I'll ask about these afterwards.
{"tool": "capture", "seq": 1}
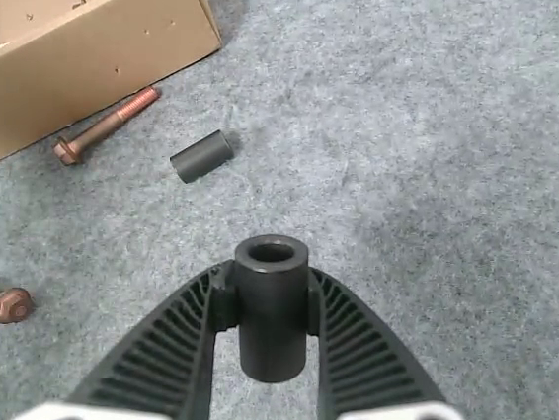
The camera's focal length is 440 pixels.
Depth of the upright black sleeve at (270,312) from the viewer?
approx. 12.0 centimetres
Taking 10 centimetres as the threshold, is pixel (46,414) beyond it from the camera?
no
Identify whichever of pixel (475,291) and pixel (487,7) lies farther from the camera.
pixel (487,7)
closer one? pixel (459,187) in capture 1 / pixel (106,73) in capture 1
pixel (459,187) in capture 1
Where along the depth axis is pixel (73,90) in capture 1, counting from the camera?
approx. 28.8 centimetres
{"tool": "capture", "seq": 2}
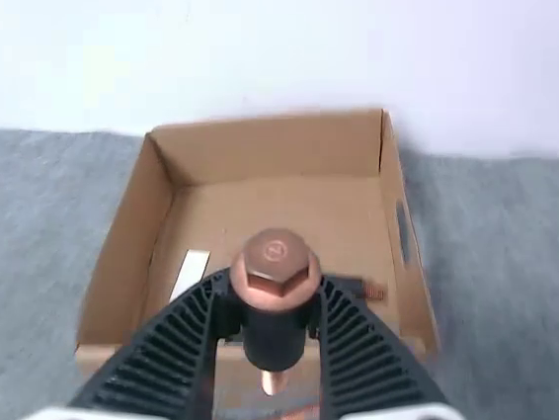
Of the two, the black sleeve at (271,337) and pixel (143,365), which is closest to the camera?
pixel (143,365)
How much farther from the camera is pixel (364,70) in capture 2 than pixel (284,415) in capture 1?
13.8 centimetres
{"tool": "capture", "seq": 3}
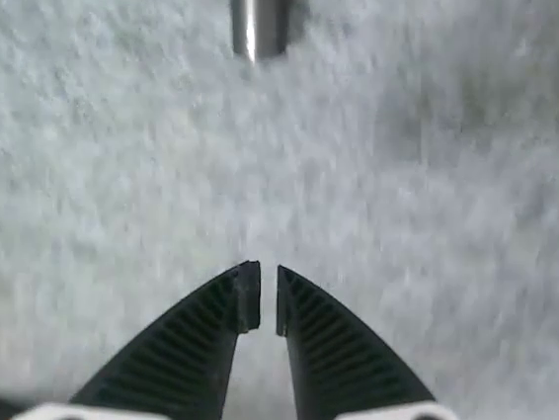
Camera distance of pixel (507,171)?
approx. 16.9 centimetres
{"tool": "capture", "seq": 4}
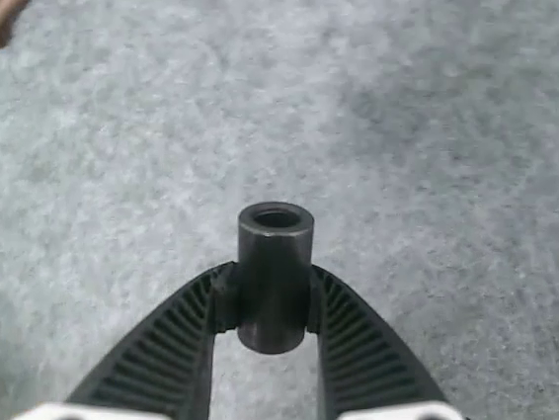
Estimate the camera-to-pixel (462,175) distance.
approx. 19.8 centimetres
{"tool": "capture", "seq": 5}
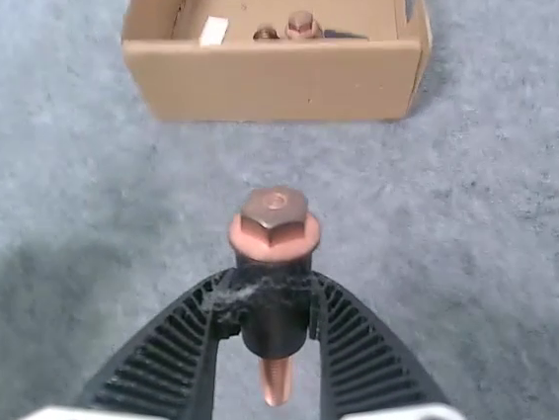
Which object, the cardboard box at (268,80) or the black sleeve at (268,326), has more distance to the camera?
the cardboard box
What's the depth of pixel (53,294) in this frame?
approx. 28.1 centimetres
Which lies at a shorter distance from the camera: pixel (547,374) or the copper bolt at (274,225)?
the copper bolt at (274,225)
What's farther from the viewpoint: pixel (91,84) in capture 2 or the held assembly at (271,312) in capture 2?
pixel (91,84) in capture 2
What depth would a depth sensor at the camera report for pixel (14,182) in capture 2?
approx. 43.8 centimetres
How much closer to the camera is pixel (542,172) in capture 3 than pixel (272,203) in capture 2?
20.7 centimetres
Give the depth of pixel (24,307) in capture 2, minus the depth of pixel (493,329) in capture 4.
14.7 centimetres
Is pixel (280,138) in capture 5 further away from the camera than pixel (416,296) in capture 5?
yes
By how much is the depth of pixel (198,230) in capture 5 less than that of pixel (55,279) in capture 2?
6.6 centimetres
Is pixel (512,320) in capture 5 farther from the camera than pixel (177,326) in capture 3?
yes
